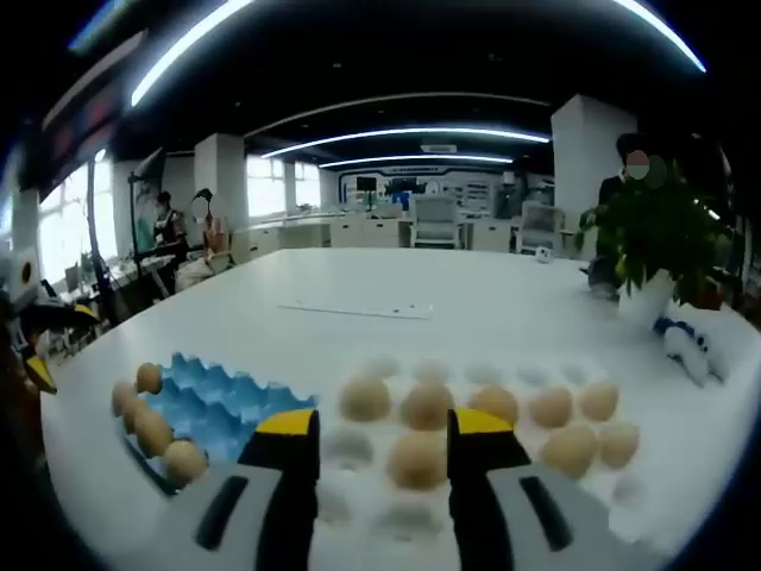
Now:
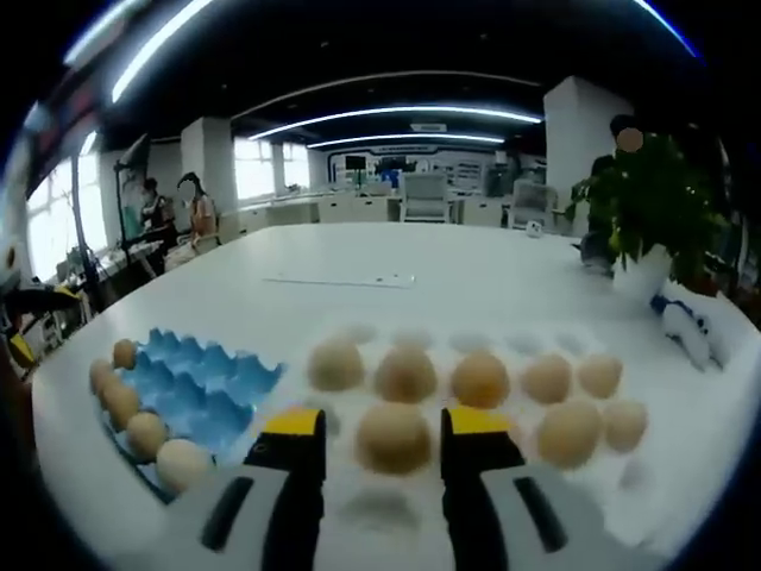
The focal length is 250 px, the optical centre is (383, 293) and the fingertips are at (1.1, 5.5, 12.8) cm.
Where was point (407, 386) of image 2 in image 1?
[429, 416]
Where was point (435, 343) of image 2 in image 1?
[453, 375]
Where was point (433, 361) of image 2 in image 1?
[452, 393]
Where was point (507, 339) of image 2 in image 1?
[516, 370]
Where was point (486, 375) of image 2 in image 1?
[499, 405]
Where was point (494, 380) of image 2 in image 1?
[505, 408]
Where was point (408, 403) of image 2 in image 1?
[431, 431]
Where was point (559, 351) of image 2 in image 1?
[563, 383]
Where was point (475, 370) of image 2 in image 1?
[488, 400]
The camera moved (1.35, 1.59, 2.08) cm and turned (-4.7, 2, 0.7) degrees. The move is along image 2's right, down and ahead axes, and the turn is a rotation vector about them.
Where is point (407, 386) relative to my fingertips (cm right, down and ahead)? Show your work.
Same point in image 1: (429, 416)
Lens distortion: too large to triangulate
Estimated depth ≈ 15.2 cm
Right of the camera ≈ 1.5 cm
Down from the camera ≈ 5.9 cm
From the fingertips = (right, down, depth) - fingertips = (1.5, 5.9, 15.2) - (1.1, 5.5, 12.8) = (0.4, 0.4, 2.4) cm
Between the fingers? no
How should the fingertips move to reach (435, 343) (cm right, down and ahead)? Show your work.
Same point in image 1: (453, 375)
Lens distortion: small
Corrected for the turn = (453, 375) rotated by (4.7, -2, -0.7) degrees = (443, 351)
Shift in x = 443 - 435 = 8 px, too small to triangulate
Estimated depth ≈ 20.8 cm
Right of the camera ≈ 4.5 cm
Down from the camera ≈ 4.2 cm
From the fingertips = (right, down, depth) - fingertips = (4.5, 4.2, 20.8) - (1.1, 5.5, 12.8) = (3.4, -1.3, 8.0) cm
Between the fingers? no
